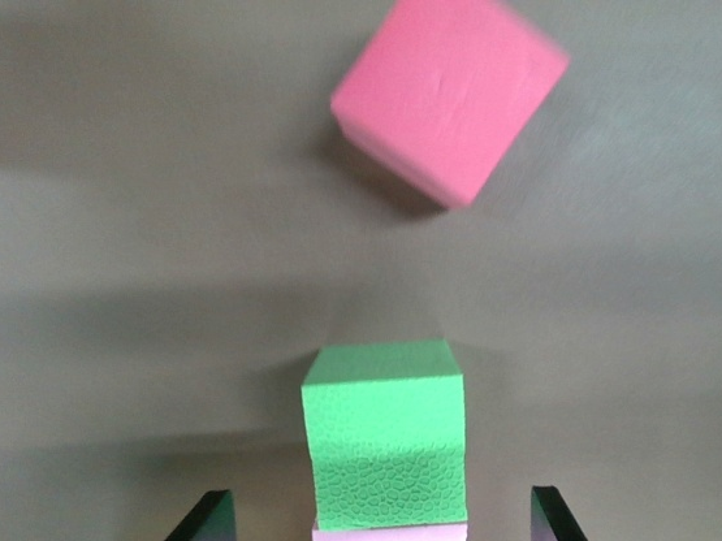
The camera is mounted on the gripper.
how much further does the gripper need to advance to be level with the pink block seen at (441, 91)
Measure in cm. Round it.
2 cm
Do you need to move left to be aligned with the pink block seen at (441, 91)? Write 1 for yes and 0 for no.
0
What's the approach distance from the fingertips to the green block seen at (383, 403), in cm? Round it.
2 cm
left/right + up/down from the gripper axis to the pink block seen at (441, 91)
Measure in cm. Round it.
right 2 cm / up 13 cm
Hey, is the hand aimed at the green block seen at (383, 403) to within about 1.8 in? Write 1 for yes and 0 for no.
1
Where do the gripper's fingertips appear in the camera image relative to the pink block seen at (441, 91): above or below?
below
